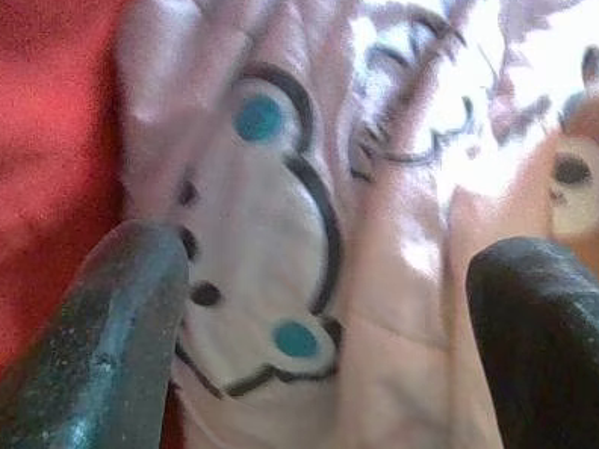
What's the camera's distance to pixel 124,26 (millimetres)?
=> Roughly 310 millimetres
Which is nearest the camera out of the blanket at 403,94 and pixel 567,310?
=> Pixel 567,310
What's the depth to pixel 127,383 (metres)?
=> Roughly 0.066 metres
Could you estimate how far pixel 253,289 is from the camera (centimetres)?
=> Roughly 34.2 centimetres
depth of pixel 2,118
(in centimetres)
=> Roughly 25.0 centimetres
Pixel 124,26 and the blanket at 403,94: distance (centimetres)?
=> Roughly 14.8 centimetres
